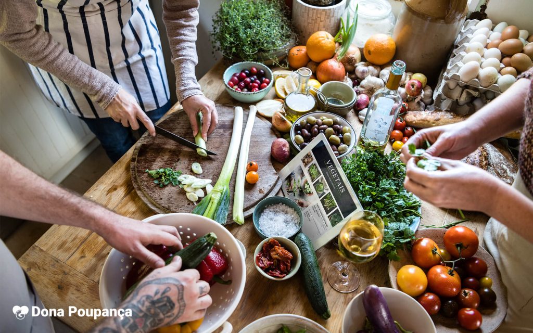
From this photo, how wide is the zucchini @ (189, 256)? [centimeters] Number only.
4
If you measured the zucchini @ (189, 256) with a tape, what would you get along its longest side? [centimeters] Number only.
22
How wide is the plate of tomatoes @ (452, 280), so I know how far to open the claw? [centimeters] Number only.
26
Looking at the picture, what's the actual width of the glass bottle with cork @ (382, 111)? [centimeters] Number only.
8
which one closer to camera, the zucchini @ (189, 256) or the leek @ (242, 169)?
zucchini
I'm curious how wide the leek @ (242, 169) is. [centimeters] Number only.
2
